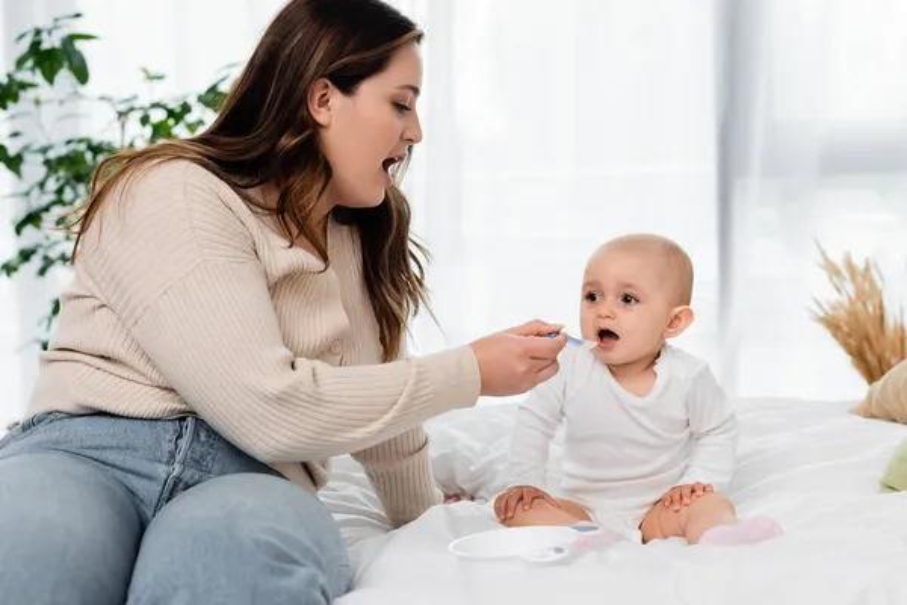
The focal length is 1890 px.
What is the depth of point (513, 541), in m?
1.885
